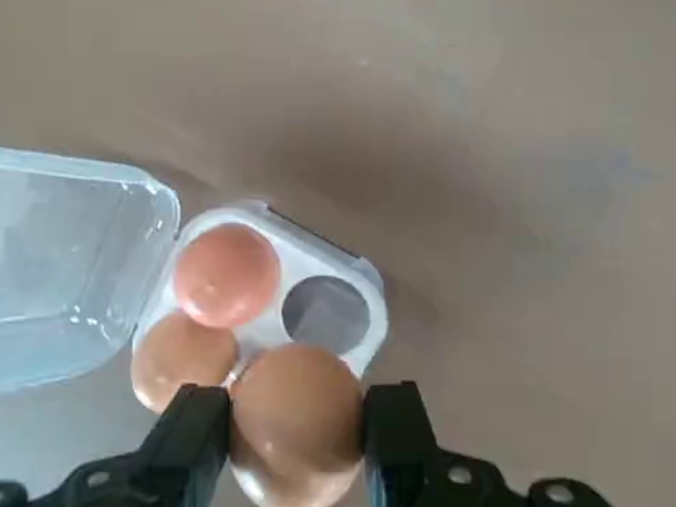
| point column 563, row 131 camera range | 23.4 cm |
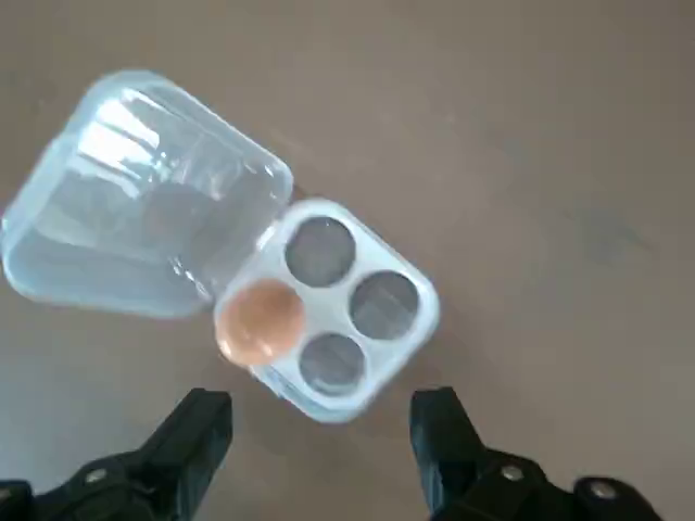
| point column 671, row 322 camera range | 25.4 cm |
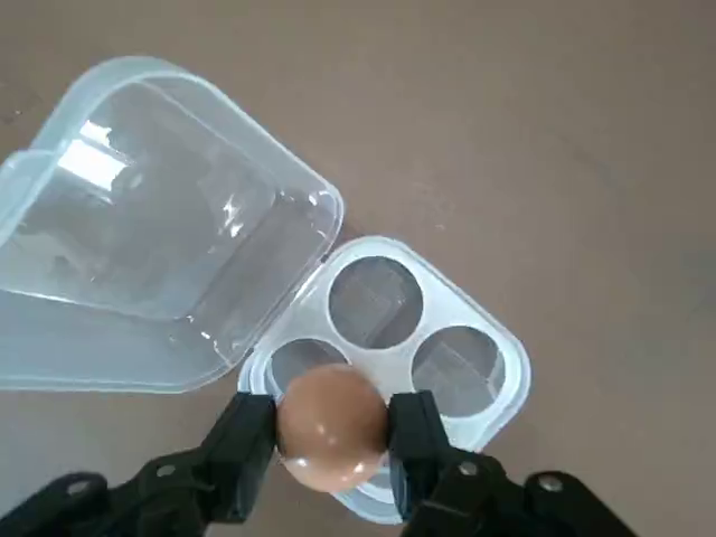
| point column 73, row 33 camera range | 21.2 cm |
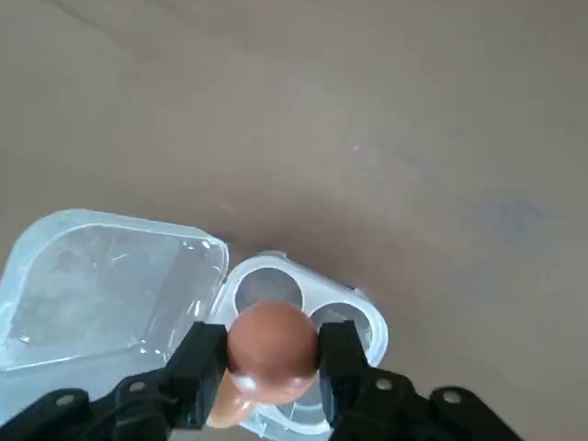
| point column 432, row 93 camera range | 22.4 cm |
